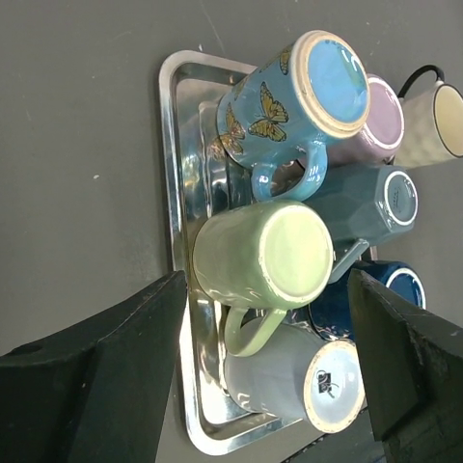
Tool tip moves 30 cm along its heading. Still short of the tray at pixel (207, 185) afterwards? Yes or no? No.
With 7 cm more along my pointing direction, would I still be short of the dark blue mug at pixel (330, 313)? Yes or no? Yes.
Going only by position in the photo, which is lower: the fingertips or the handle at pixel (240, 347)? The handle at pixel (240, 347).
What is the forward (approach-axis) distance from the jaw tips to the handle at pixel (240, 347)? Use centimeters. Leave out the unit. 4.2
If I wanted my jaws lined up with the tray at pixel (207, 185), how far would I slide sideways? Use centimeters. 5.2 to the left
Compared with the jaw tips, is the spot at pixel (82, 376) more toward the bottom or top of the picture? Bottom.
